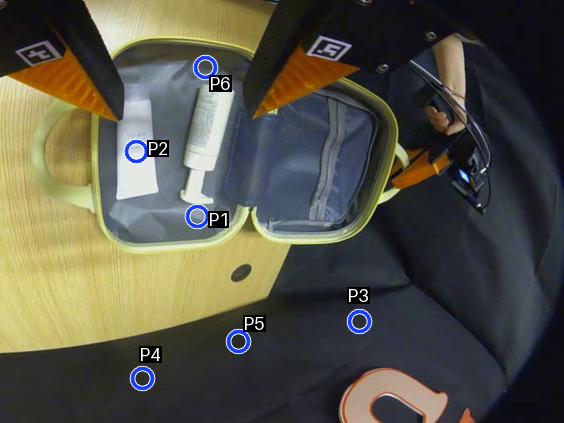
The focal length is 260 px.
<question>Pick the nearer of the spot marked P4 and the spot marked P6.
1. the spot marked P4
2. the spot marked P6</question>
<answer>2</answer>
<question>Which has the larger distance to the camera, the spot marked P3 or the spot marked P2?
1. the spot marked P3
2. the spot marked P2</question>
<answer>1</answer>
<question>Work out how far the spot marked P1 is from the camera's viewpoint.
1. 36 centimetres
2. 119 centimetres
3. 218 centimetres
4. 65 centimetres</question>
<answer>1</answer>
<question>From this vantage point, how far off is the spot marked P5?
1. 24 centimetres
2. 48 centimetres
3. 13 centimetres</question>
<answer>2</answer>
